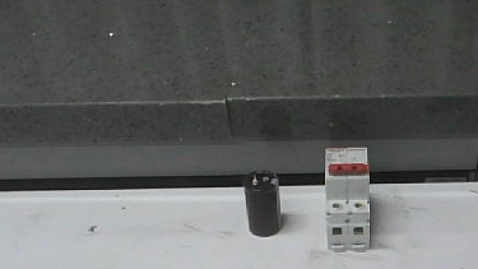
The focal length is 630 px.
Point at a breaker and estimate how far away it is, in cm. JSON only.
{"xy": [346, 166], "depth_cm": 49.6}
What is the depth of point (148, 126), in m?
0.561
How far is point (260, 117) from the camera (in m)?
0.554
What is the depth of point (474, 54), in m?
0.591
